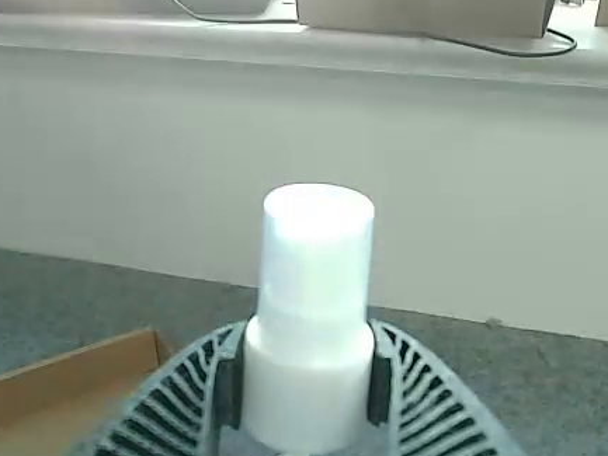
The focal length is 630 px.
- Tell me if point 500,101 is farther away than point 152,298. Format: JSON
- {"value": false}
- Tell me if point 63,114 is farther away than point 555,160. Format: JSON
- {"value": true}
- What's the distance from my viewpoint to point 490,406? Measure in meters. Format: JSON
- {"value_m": 0.489}
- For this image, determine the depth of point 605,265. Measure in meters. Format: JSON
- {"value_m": 0.510}
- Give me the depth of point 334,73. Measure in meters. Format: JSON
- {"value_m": 0.503}
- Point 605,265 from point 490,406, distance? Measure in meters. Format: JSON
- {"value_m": 0.150}
